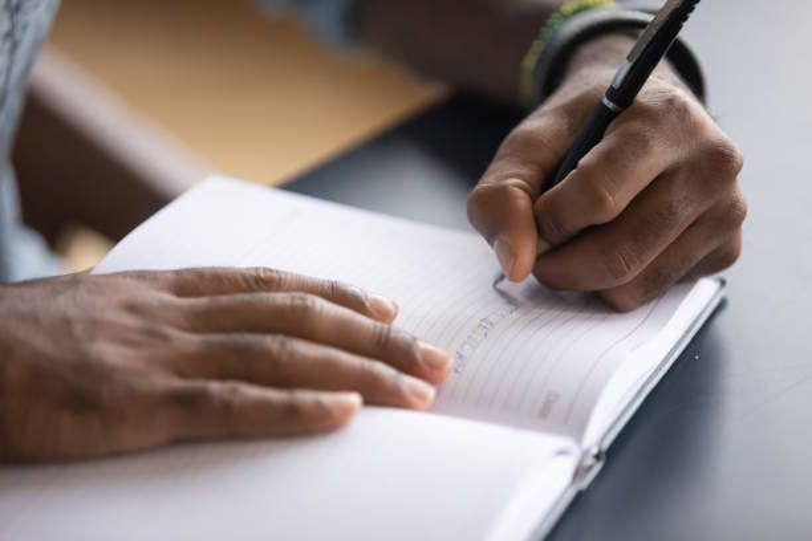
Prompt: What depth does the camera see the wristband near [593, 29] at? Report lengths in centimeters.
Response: 52.7 cm

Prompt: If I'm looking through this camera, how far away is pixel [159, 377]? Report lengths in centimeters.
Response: 38.6 cm

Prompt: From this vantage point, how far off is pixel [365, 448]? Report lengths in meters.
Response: 0.368 m

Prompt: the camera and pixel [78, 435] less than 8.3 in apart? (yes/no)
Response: no

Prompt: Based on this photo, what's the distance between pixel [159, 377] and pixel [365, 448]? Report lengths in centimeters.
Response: 6.6 cm

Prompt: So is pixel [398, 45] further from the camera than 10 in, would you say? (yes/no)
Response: yes

